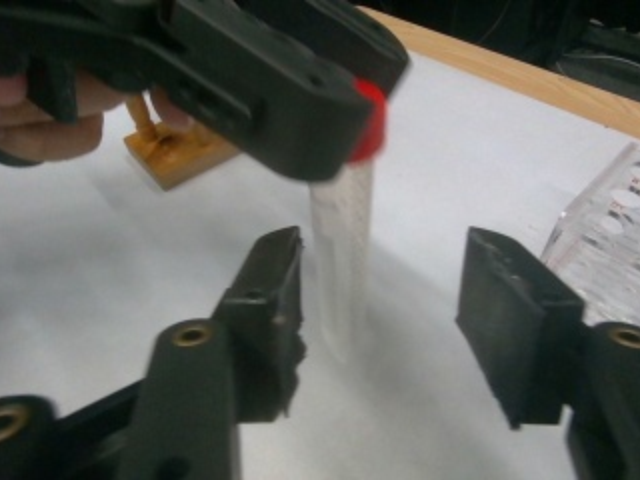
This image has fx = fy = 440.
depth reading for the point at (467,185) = 13 inches
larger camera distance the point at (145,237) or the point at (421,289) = the point at (145,237)
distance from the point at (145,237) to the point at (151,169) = 2 inches
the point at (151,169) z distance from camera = 13 inches
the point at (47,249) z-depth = 12 inches
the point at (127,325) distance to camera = 10 inches
